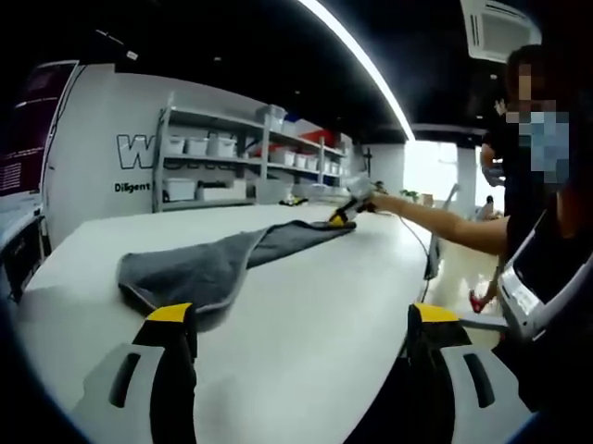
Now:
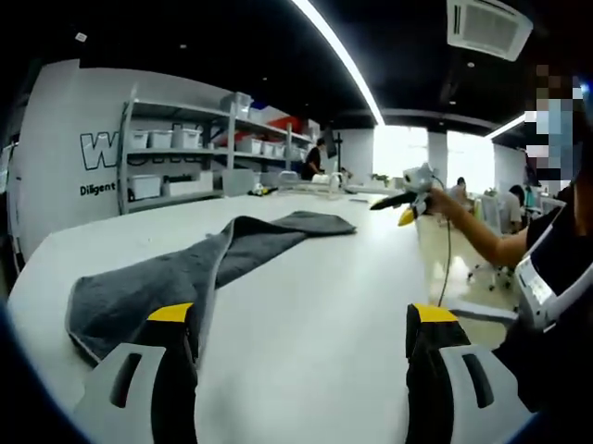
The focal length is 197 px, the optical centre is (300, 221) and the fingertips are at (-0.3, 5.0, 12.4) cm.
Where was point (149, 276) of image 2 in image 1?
[188, 256]
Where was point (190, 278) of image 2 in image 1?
[226, 260]
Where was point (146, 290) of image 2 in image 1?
[186, 266]
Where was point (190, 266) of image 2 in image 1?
[226, 252]
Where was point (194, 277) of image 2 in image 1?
[229, 258]
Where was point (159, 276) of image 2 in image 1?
[197, 257]
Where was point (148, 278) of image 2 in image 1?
[188, 258]
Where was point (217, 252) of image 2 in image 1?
[250, 243]
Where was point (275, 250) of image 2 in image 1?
[300, 246]
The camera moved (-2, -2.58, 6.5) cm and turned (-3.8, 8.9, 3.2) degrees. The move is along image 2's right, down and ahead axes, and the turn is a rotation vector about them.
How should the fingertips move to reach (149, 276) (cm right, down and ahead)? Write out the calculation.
Match in image 1: (188, 256)
Lens distortion: too large to triangulate
Estimated depth ~ 23.3 cm
Right of the camera ~ -23.7 cm
Down from the camera ~ 8.6 cm
From the fingertips = (right, down, depth) - fingertips = (-23.7, 8.6, 23.3) - (-0.3, 5.0, 12.4) = (-23.4, 3.6, 10.9) cm
Would the fingertips close on that exact spot? no
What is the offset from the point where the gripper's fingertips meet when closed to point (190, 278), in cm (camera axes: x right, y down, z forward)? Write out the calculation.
Match in image 1: (226, 260)
Lens distortion: too large to triangulate
Estimated depth ~ 23.5 cm
Right of the camera ~ -15.3 cm
Down from the camera ~ 8.0 cm
From the fingertips = (right, down, depth) - fingertips = (-15.3, 8.0, 23.5) - (-0.3, 5.0, 12.4) = (-15.0, 3.0, 11.1) cm
Would the fingertips close on that exact spot? no
